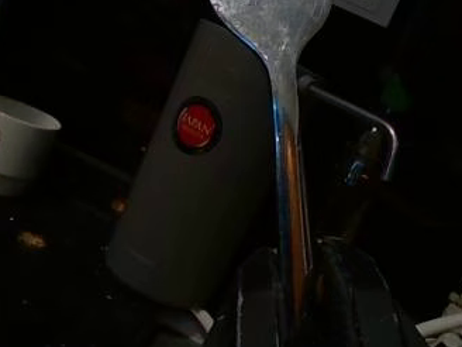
(1) If the arm is centered on the small white cup at (7, 137) and needs to be centered on the red round label at (195, 129), does it move left or right in the camera view?
Solution: right
(2) If the left arm grips the small white cup at (7, 137) across its width and the right arm grips the red round label at (195, 129) the same way, which arm's gripper is open narrower, right arm or left arm?
Solution: right arm
